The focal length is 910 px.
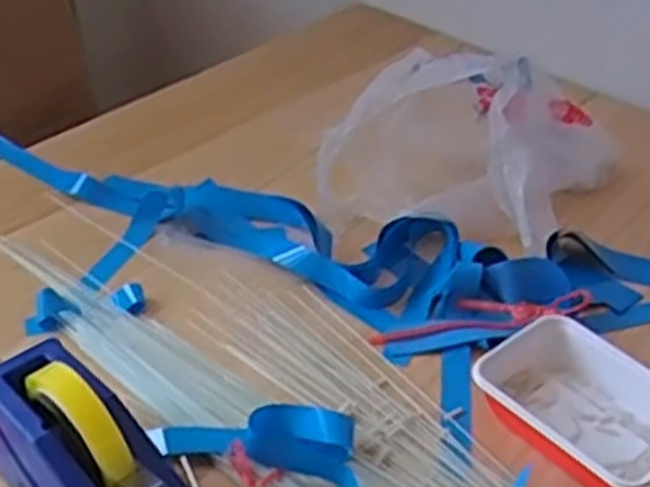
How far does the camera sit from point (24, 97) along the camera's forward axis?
136.0 centimetres

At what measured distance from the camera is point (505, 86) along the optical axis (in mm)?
852

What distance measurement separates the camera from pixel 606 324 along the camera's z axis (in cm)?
85.5

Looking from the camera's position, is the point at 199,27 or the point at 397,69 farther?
the point at 199,27

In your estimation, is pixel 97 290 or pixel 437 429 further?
pixel 97 290

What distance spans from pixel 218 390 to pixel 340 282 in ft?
0.522

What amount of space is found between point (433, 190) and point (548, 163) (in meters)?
0.125

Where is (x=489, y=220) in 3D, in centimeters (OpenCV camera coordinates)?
(16.7, -2.4, 91.3)

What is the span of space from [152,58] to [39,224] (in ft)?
3.042

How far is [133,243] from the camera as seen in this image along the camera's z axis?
3.024 ft

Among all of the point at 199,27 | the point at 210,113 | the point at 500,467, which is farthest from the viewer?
the point at 199,27

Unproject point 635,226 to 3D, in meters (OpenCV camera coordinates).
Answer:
(0.358, -0.020, 1.024)

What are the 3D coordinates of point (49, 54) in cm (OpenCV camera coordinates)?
(-39.7, -27.5, 138.1)

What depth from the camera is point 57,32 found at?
4.533ft

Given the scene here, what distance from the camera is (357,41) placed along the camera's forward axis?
1371mm

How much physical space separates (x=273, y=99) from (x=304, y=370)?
0.707 metres

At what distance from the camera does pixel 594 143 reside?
0.973 m

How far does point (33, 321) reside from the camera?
2.727 ft

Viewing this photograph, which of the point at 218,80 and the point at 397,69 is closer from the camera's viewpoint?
the point at 397,69

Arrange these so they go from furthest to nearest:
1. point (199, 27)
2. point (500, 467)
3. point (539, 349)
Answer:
point (199, 27), point (539, 349), point (500, 467)

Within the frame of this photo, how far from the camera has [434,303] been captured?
0.822 meters

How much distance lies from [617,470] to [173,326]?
0.401 meters

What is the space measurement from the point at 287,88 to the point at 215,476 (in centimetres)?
81.3
